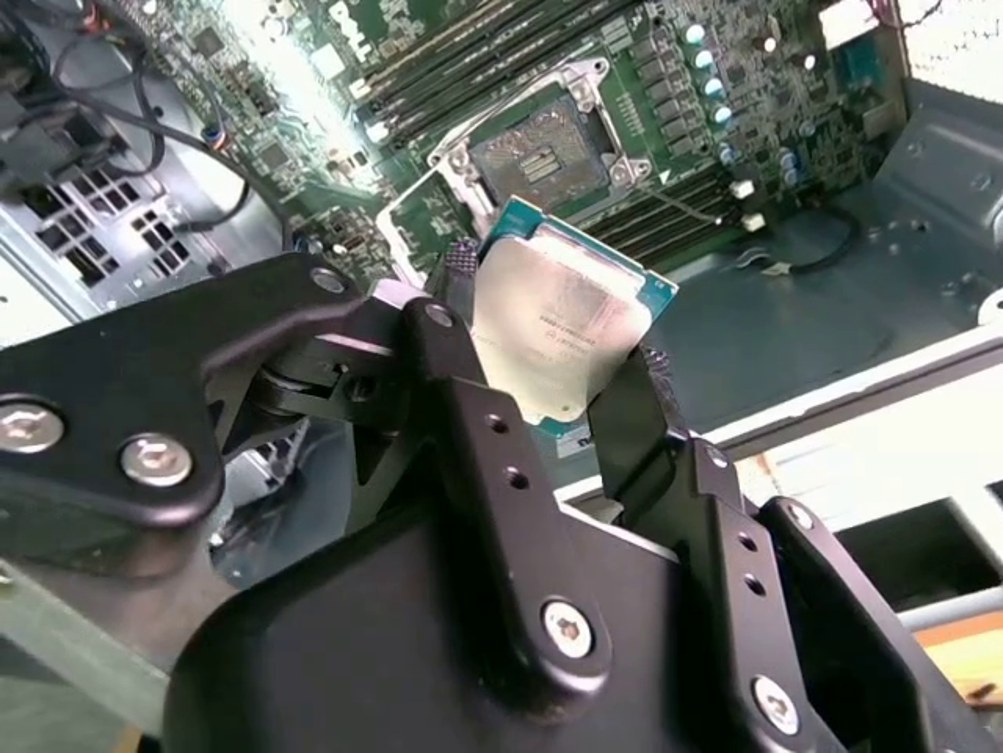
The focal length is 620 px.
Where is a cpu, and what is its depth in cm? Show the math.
Pixel: (572, 339)
Opposite edges: (475, 281), (620, 363)
Size in the image = √((620 − 475)² + (363 − 281)²) = 167 px
Actual size ≈ 3.9 cm
Depth = focal length × actual size / size in the image = 620 × 3.9 / 167 = 14.5 cm
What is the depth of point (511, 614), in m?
0.061
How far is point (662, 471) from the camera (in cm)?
12.3
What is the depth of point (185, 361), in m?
0.076
